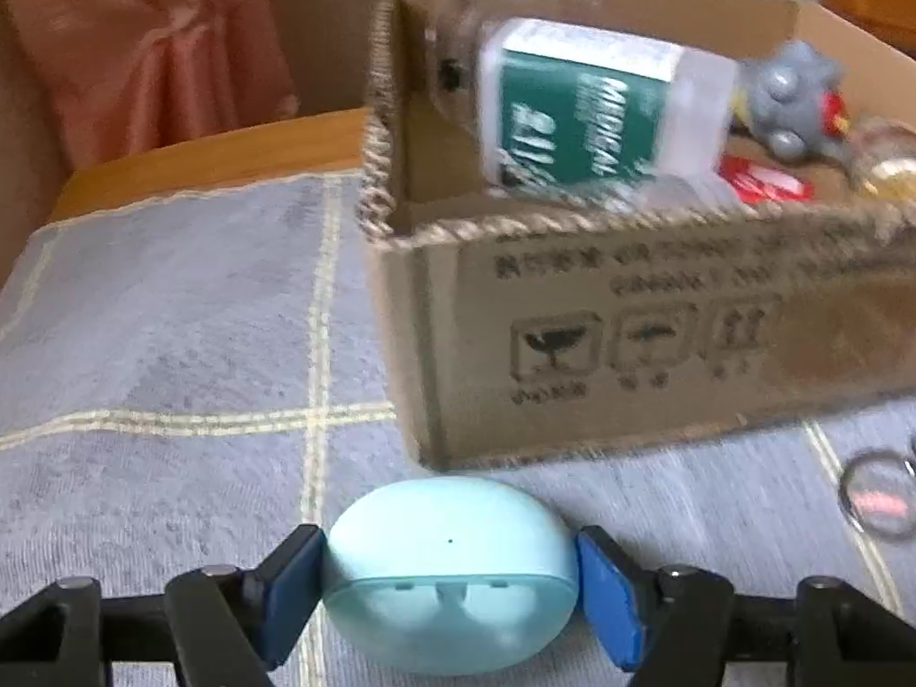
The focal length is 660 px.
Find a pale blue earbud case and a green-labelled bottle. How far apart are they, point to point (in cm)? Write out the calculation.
Pale blue earbud case: pixel (451, 573), depth ≈ 13.1 cm
Green-labelled bottle: pixel (584, 112), depth ≈ 20.0 cm
Difference in the image plane ≈ 13.4 cm
Depth difference = 20.0 − 13.1 = 6.9 cm
Total distance = √(difference in the image plane² + depth difference²) = √(13.4² + 6.9²) = 15.1 cm
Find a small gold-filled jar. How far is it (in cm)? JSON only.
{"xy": [904, 169], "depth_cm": 17.8}
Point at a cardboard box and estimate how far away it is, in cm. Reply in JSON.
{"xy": [726, 329], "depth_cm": 15.5}
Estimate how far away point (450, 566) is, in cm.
13.2
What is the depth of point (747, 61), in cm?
26.3
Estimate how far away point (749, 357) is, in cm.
16.3
